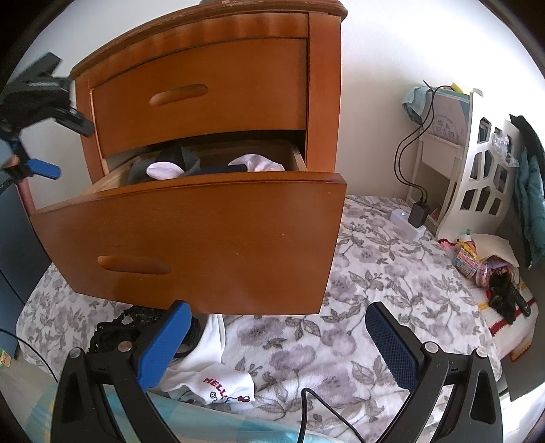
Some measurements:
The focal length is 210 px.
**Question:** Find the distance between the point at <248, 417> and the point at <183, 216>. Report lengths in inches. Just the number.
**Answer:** 8.0

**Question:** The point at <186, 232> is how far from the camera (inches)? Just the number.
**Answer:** 5.8

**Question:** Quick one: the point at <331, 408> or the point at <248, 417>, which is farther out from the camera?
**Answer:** point at <331, 408>

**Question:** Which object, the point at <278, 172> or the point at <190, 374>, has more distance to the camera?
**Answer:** point at <190, 374>

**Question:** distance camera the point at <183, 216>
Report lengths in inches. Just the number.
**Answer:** 5.5

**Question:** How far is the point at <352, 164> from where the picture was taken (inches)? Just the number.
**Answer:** 25.7

